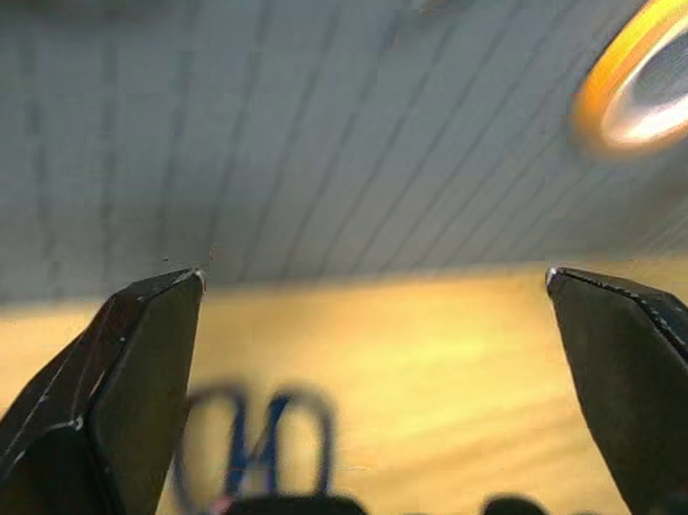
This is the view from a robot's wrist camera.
the spot at pixel (x=51, y=226) z-depth (centimeters):
22.7
the spot at pixel (x=159, y=142) depth value (centimeters):
20.3
front-most of the spot at pixel (x=364, y=184), the spot at pixel (x=448, y=30):
spot at pixel (x=448, y=30)
deeper of the spot at pixel (x=17, y=409) and the spot at pixel (x=210, y=92):
spot at pixel (x=210, y=92)
the spot at pixel (x=95, y=125) depth from viewpoint (centimeters):
18.6
est. distance the spot at pixel (x=210, y=92) to the spot at pixel (x=448, y=30) (centimeters):
9.1
the spot at pixel (x=17, y=409) ↔ the spot at pixel (x=95, y=125) distance (centimeters):
15.0
